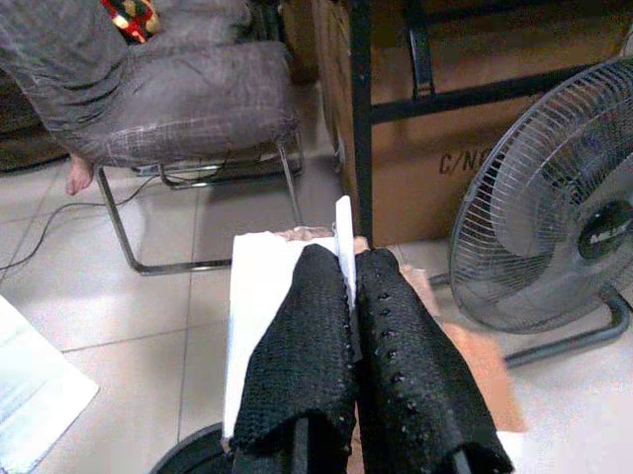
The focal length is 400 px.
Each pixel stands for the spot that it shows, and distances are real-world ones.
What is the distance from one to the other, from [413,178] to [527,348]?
0.408 meters

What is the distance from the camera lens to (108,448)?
0.758 metres

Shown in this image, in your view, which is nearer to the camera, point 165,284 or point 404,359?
point 404,359

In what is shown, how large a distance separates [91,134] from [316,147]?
70.8 cm

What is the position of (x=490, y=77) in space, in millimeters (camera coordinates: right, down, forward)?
(303, -271, 702)

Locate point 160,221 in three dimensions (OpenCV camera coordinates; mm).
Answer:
(-450, -29, 1152)

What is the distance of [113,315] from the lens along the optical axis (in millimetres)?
954

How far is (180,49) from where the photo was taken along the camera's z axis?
3.359 ft

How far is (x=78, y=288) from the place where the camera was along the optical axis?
3.340 ft

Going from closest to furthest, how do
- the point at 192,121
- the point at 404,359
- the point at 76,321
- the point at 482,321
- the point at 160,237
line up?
the point at 404,359 → the point at 482,321 → the point at 192,121 → the point at 76,321 → the point at 160,237

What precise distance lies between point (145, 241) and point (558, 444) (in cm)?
103.3

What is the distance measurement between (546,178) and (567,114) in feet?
0.283

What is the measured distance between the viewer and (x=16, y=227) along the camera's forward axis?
1.207 meters

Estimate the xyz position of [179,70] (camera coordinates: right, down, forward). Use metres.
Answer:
(-0.317, -0.372, 0.921)

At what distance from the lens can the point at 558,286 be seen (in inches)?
24.55

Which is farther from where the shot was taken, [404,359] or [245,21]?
[245,21]

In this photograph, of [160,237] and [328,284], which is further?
[160,237]

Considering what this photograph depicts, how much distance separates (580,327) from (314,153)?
0.857 m

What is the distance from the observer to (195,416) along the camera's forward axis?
78.2cm

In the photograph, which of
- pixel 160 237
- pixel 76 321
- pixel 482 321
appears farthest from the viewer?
pixel 160 237

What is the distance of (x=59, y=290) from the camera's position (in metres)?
1.020

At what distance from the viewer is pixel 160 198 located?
48.09 inches

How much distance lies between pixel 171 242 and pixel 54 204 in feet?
1.569
